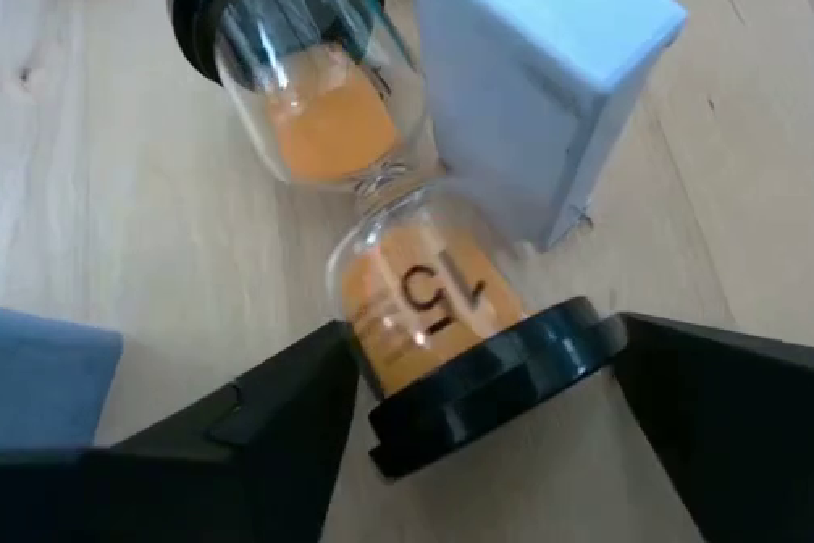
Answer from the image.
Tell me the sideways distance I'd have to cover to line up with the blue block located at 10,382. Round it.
9 centimetres to the left
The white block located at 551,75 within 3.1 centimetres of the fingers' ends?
no
